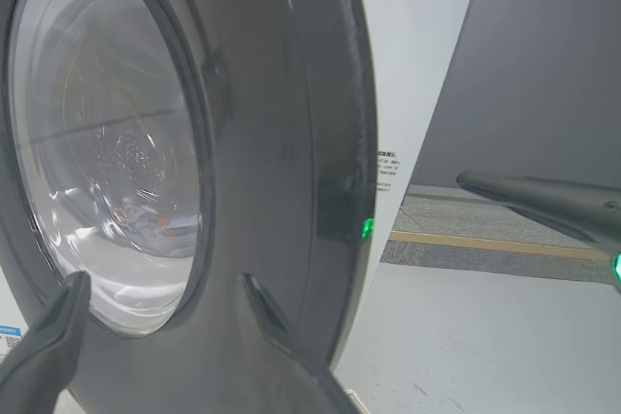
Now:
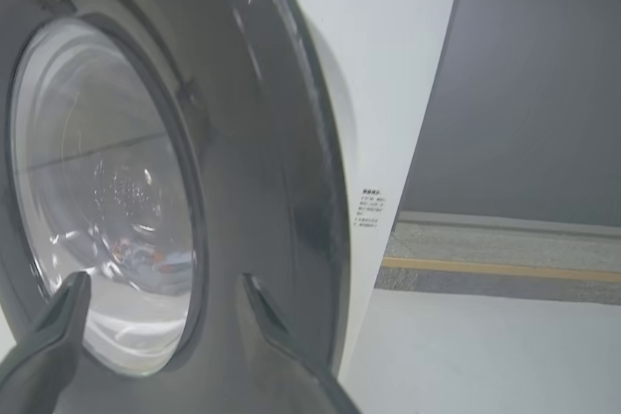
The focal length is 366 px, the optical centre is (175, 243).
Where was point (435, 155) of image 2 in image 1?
[449, 127]
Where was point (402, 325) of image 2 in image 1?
[405, 299]
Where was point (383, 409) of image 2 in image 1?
[382, 380]
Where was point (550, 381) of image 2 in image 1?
[551, 358]
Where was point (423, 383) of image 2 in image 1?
[424, 357]
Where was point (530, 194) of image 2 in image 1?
[544, 170]
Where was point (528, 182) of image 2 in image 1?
[543, 158]
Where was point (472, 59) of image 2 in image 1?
[494, 25]
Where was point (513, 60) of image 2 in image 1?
[537, 28]
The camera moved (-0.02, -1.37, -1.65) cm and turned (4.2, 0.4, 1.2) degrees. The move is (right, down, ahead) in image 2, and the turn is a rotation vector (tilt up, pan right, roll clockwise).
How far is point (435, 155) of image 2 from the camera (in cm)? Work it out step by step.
Match in image 1: (449, 127)
Lens distortion: too large to triangulate
Estimated depth ≈ 127.1 cm
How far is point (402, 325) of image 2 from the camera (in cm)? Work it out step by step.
Match in image 1: (405, 299)
Lens distortion: small
Without the rotation = (405, 299) rotated by (-4.2, -0.4, -1.2) degrees = (406, 322)
Parallax in x = 406 - 402 = 4 px, too small to triangulate
Estimated depth ≈ 102.7 cm
